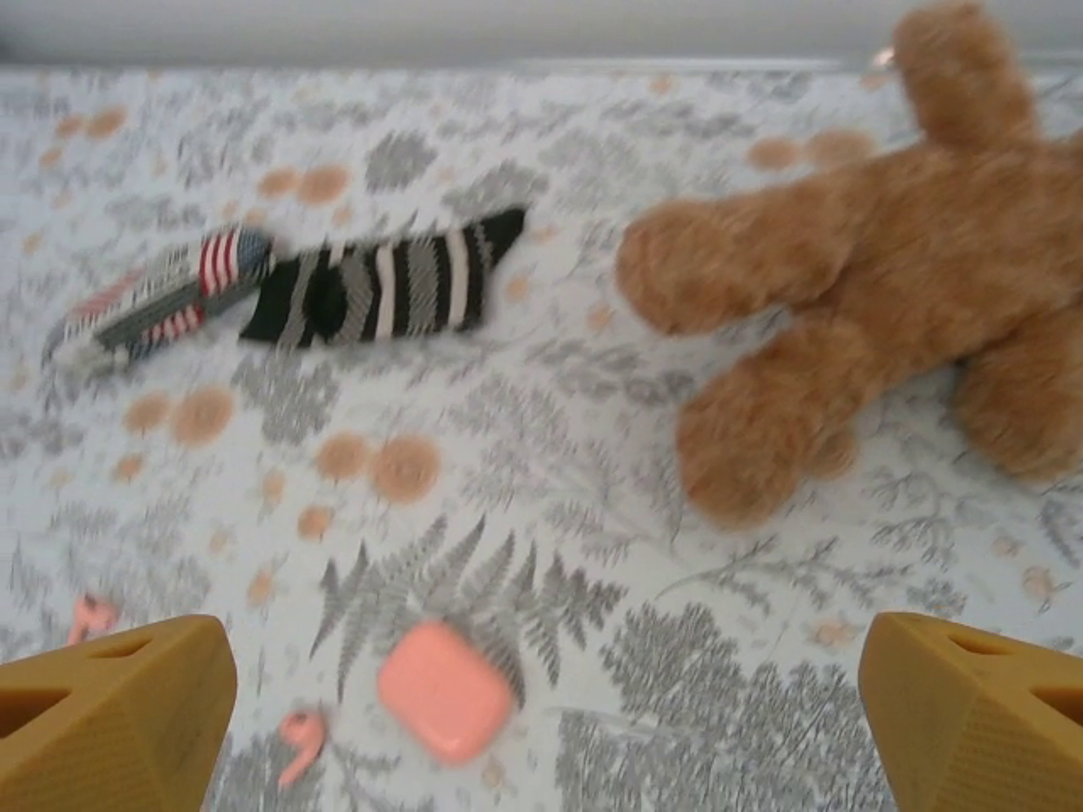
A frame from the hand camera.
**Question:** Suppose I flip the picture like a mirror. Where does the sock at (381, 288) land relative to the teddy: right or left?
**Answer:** right

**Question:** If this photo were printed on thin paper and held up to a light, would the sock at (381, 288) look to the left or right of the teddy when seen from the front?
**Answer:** left

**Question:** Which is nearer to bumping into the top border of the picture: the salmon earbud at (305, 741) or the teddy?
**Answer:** the teddy

